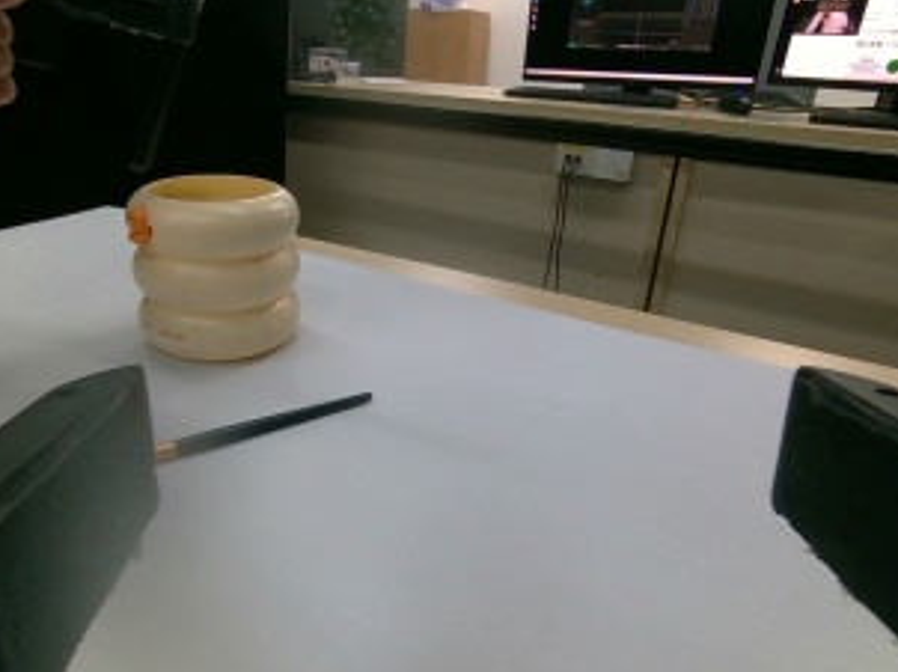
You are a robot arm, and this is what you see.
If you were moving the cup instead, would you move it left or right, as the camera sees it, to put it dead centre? Right
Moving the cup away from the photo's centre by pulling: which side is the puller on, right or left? Left
